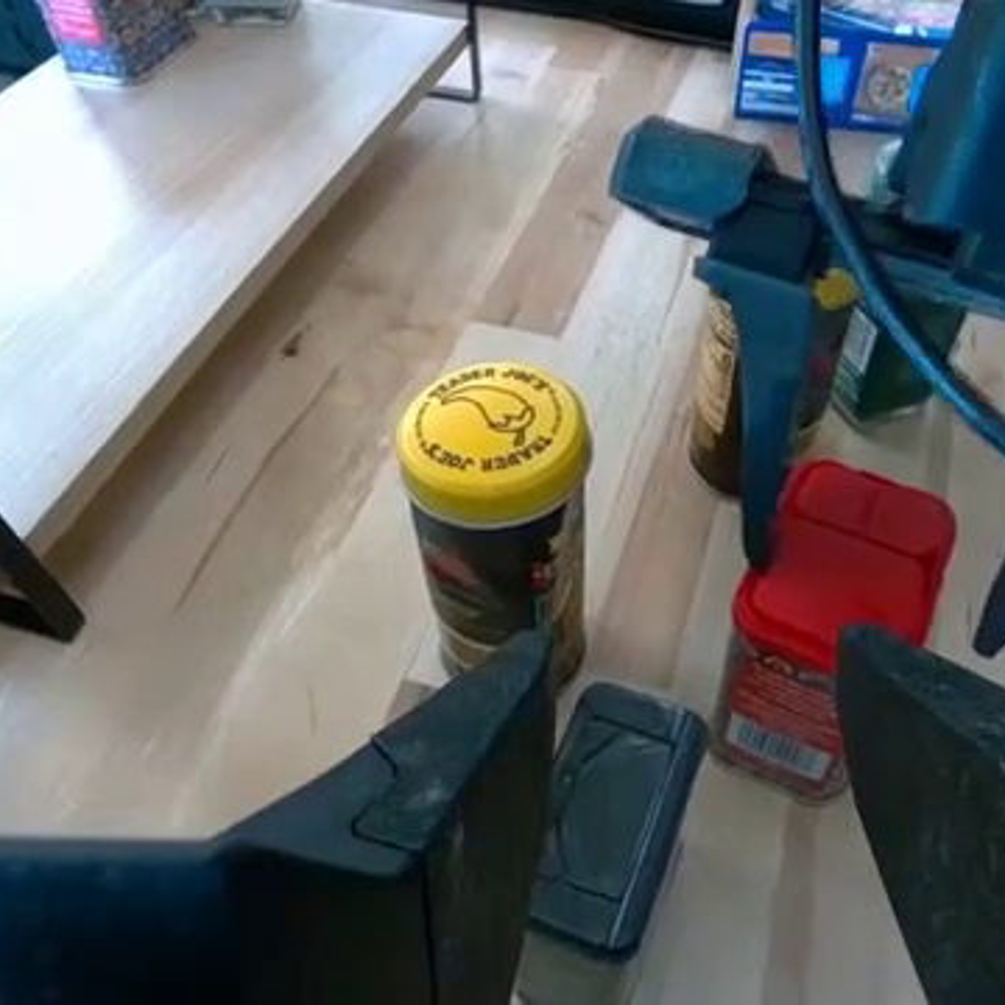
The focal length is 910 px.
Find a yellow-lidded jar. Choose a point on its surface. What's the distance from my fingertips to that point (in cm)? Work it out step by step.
Where the fingertips would meet: pixel (686, 670), depth ≈ 11.0 cm
Yellow-lidded jar: pixel (495, 434), depth ≈ 22.4 cm
Forward = object depth − fingertip depth = 22.4 − 11.0 = 11.4 cm
Right of the fingertips ≈ -3.7 cm
Down from the fingertips ≈ -3.8 cm
Straight-line distance = √(forward² + right² + down²) = √(11.4² + (-3.7)² + (-3.8)²) = 12.6 cm
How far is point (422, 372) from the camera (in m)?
0.401
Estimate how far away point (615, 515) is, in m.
0.353
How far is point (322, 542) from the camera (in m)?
0.340
